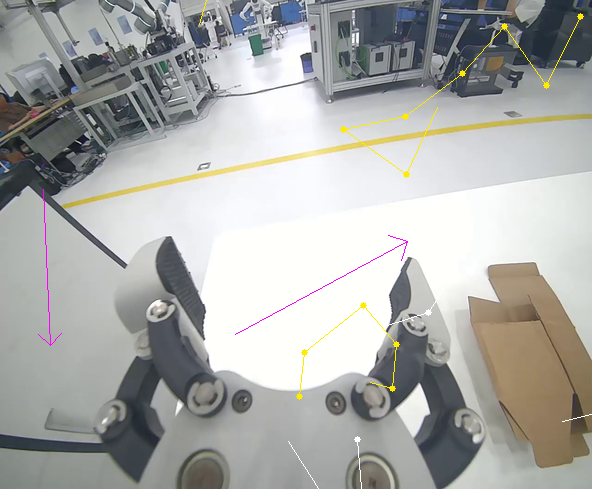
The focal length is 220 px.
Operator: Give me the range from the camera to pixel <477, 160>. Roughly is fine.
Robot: About 148 cm.
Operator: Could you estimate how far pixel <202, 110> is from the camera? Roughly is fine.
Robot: About 336 cm.
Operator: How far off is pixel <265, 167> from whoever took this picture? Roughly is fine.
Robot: About 194 cm.
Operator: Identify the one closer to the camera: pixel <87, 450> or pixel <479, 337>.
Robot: Pixel <479, 337>.
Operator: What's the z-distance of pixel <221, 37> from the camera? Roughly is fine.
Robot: About 613 cm.
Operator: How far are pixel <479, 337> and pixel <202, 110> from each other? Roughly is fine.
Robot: About 414 cm.
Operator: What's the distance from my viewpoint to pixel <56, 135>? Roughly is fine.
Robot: About 279 cm.
